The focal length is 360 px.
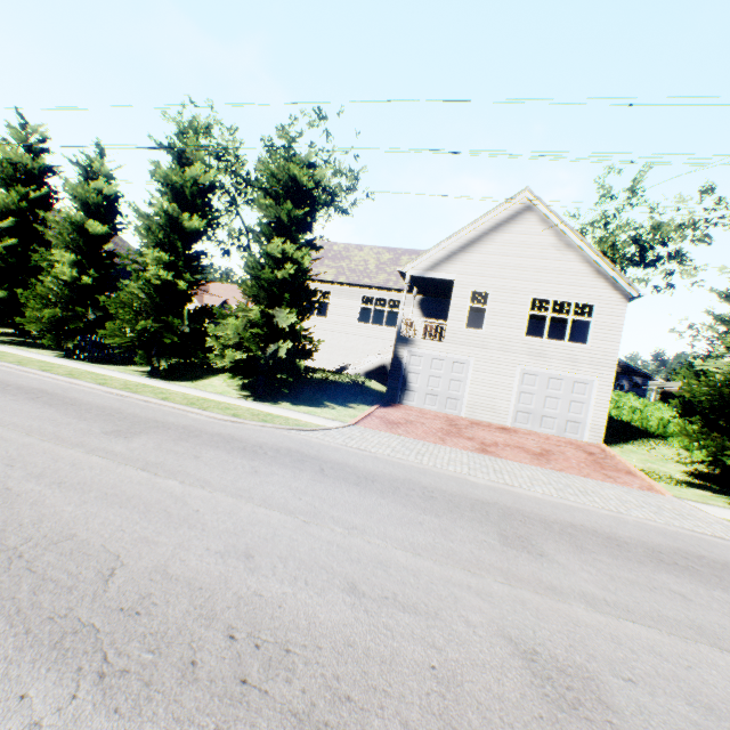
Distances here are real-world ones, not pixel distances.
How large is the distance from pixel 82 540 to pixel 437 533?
4541mm

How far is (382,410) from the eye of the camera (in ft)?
55.4

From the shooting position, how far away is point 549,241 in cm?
1736

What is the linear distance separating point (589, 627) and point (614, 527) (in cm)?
415

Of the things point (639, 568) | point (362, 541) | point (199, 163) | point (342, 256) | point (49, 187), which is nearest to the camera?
point (362, 541)

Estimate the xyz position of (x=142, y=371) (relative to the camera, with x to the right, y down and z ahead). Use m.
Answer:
(-11.06, 0.31, 18.11)

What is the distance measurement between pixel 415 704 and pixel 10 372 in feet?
51.8

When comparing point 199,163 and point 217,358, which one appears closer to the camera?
point 217,358

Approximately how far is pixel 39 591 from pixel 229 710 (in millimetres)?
2068

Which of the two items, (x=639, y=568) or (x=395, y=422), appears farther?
(x=395, y=422)

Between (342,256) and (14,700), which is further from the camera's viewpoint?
(342,256)

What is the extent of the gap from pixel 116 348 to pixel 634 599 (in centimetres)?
2191

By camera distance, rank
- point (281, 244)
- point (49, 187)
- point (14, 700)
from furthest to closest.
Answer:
point (49, 187)
point (281, 244)
point (14, 700)

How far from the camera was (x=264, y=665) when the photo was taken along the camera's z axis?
2.80 meters

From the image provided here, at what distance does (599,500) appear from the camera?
8984 millimetres

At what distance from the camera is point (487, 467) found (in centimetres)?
1023

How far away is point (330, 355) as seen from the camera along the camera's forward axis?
2539cm

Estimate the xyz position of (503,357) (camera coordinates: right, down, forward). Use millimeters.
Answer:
(6728, -360, 17719)

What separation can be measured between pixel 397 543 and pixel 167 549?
2872 millimetres

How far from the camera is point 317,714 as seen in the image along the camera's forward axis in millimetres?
2498

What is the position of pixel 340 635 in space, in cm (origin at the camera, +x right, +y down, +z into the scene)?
(-22, 240, 323)

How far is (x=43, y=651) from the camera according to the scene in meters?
2.61

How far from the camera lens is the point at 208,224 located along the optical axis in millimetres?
17547
